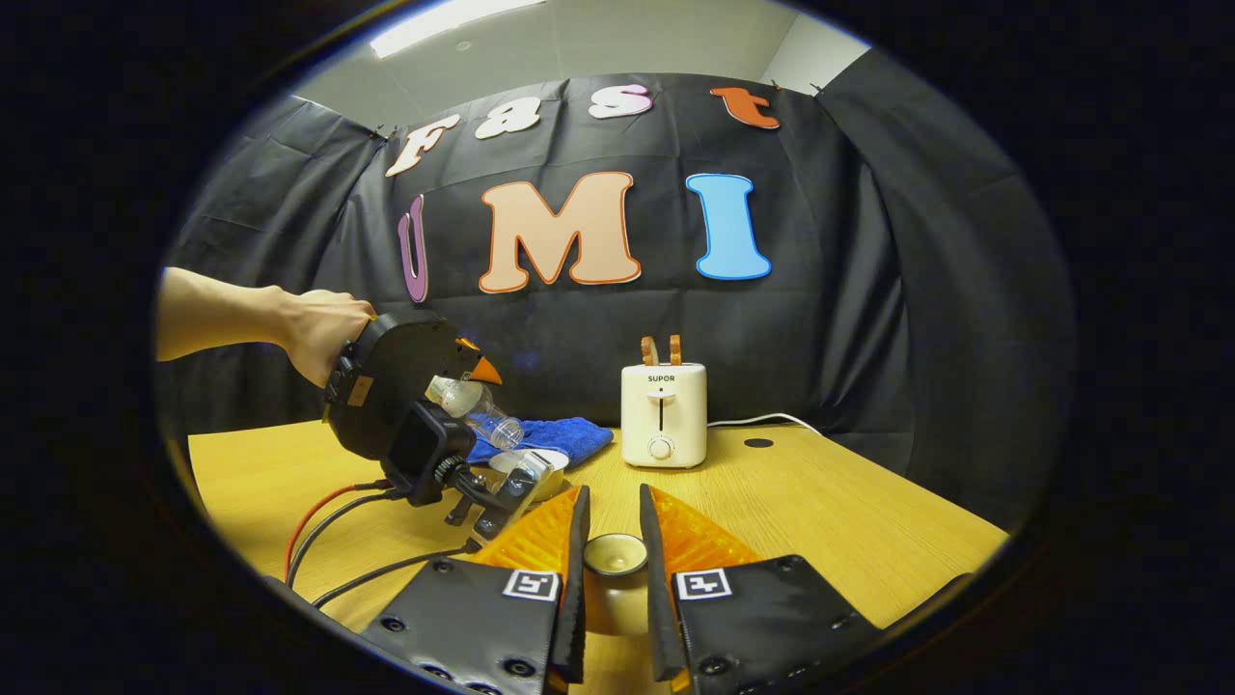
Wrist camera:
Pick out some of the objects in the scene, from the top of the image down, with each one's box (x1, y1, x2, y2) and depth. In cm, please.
orange letter M: [479, 172, 641, 293]; 63.1 cm
blue letter I: [686, 174, 771, 280]; 59.7 cm
purple letter U: [398, 194, 428, 303]; 68.0 cm
white toaster: [620, 363, 707, 468]; 41.8 cm
blue cloth: [468, 417, 614, 468]; 48.4 cm

